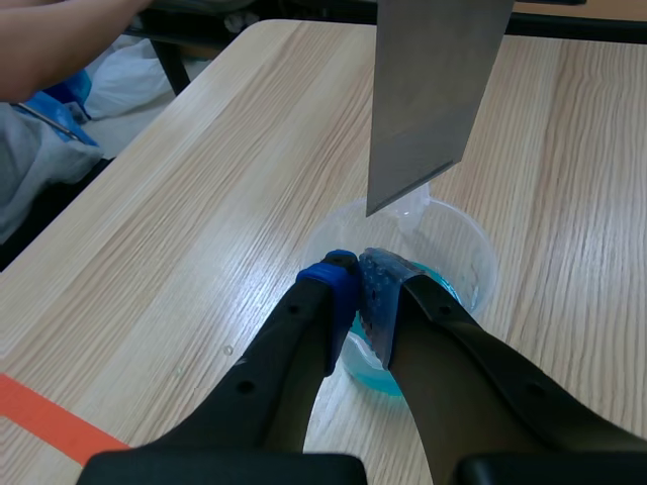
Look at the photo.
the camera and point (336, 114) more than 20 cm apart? yes
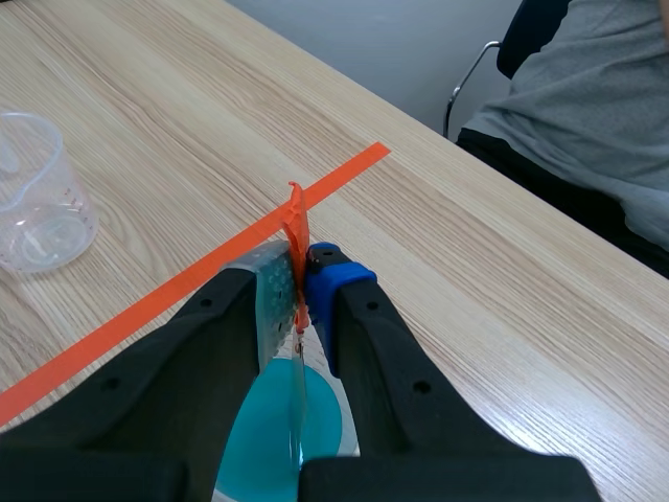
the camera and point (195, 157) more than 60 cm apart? no
